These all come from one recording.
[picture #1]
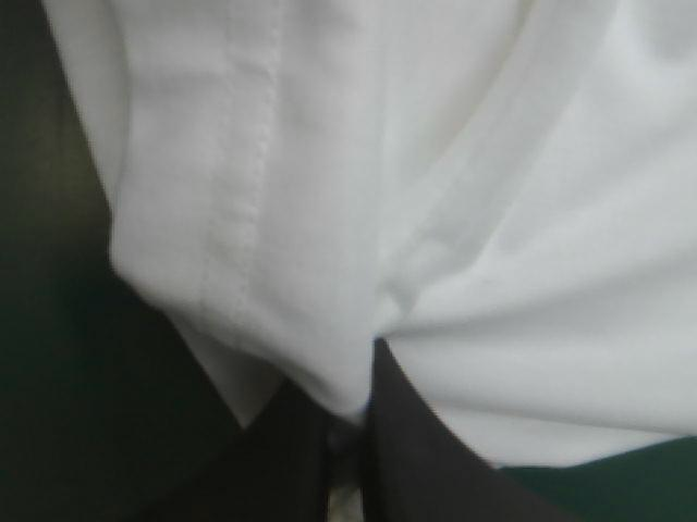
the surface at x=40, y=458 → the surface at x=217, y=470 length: 70 millimetres
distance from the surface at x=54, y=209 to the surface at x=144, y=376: 38 millimetres
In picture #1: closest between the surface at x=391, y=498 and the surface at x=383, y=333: The surface at x=391, y=498
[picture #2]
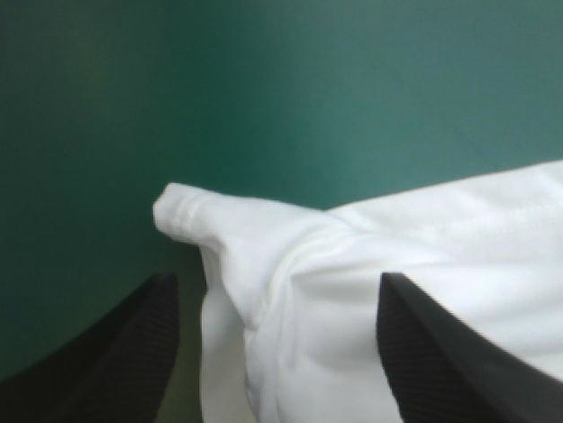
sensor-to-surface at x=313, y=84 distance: 172 millimetres
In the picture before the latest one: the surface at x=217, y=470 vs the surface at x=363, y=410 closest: The surface at x=217, y=470
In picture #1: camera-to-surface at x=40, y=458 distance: 116 millimetres
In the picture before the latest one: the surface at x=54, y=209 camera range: 99 millimetres
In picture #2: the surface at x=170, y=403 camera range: 173 millimetres
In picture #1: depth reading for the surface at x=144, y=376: 112 millimetres
